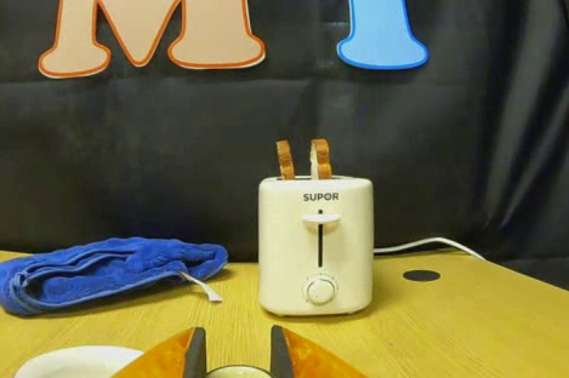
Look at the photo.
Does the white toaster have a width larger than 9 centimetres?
Yes.
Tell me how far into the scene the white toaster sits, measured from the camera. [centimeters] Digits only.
40.9
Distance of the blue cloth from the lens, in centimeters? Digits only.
40.9
